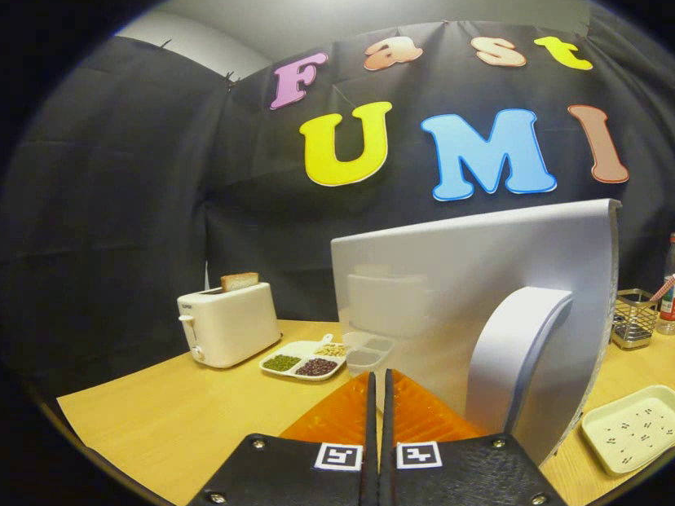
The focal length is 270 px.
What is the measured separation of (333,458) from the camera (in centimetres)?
5.9

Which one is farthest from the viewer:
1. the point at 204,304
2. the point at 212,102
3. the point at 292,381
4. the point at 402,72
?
the point at 212,102

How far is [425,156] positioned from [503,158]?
20.9 centimetres

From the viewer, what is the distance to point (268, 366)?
43.0 cm

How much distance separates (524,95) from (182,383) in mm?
1153

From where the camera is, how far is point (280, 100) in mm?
869

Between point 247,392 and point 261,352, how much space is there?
18.8 centimetres

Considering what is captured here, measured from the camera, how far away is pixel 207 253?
96.5 cm

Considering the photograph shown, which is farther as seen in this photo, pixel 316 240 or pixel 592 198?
pixel 316 240

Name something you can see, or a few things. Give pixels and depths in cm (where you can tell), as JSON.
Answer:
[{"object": "small clear divided container", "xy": [315, 367]}, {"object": "wire basket", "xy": [633, 319]}, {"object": "wooden table", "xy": [179, 420]}, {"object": "white toaster", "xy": [228, 324], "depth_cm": 46.4}, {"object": "pale tray", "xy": [640, 429]}]

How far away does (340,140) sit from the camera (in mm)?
745

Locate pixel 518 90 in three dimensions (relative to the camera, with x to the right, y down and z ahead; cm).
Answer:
(49.3, -57.6, 50.4)

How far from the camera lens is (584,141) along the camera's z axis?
418mm

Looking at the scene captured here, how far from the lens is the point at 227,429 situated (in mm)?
245

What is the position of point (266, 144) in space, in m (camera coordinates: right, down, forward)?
(-0.265, -0.442, 0.864)

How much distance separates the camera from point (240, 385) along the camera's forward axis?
37.8 centimetres

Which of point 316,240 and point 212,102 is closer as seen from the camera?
point 316,240

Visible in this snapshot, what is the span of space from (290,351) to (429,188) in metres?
0.548
